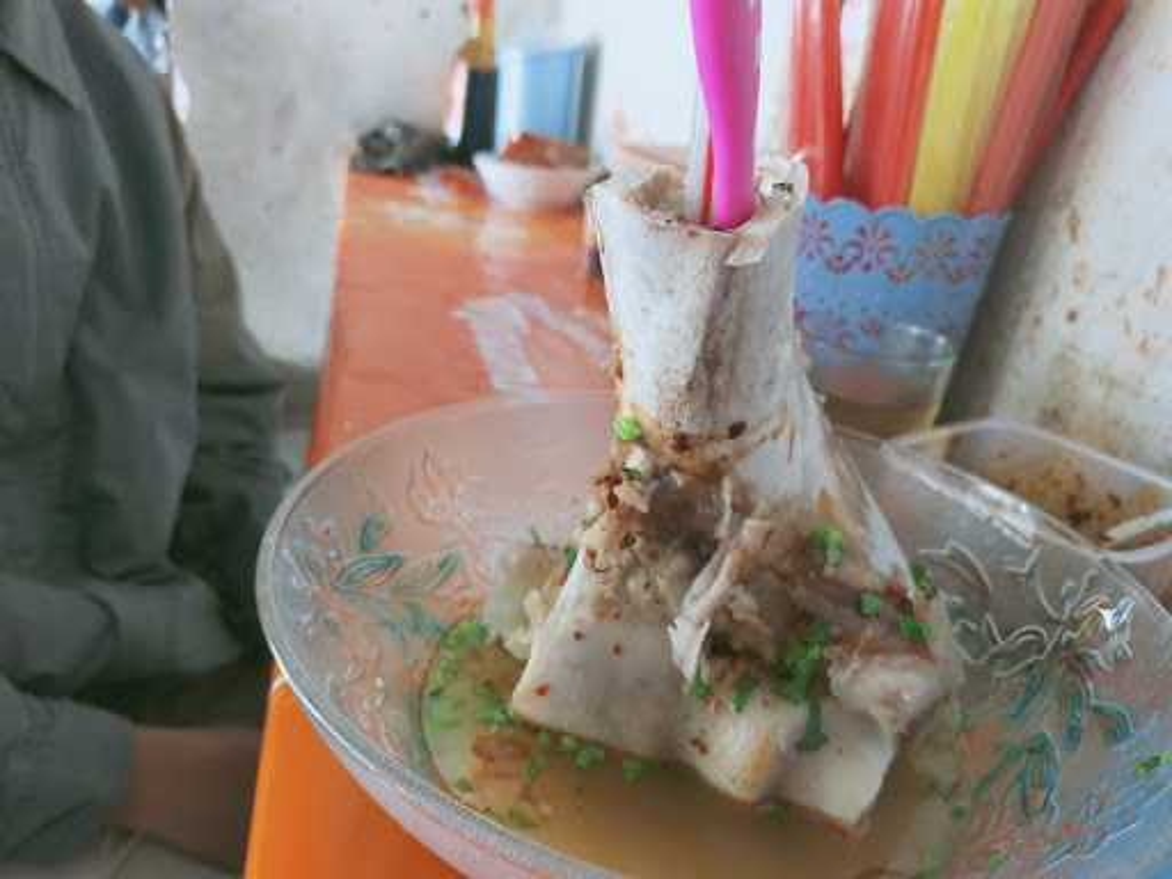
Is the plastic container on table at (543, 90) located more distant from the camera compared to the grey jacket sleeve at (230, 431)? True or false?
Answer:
true
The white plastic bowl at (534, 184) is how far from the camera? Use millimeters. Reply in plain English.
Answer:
1325 millimetres, roughly.
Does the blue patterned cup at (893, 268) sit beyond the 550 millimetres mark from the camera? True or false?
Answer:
true
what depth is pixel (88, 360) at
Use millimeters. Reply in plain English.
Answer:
Close to 913 millimetres.
